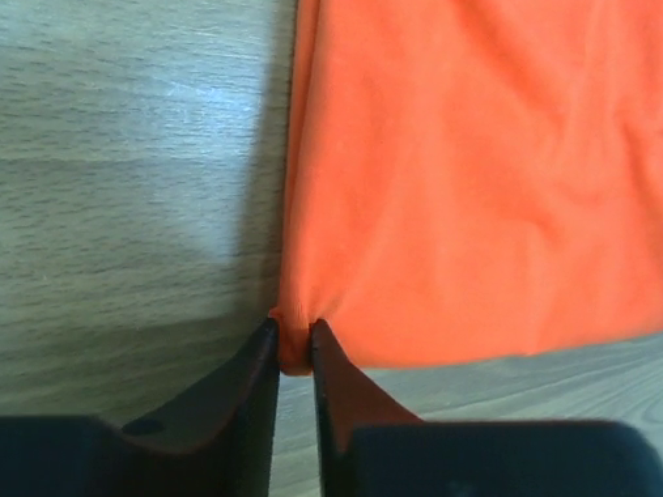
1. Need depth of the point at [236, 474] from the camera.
roughly 7.4 centimeters
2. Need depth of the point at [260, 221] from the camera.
roughly 14.2 centimeters
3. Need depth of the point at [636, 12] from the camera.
roughly 20.0 centimeters
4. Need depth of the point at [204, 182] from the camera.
roughly 13.1 centimeters
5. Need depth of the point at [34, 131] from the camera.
roughly 10.8 centimeters
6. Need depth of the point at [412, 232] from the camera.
roughly 16.0 centimeters
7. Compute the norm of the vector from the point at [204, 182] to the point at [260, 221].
roughly 1.9 centimeters
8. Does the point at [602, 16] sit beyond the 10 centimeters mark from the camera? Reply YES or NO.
YES
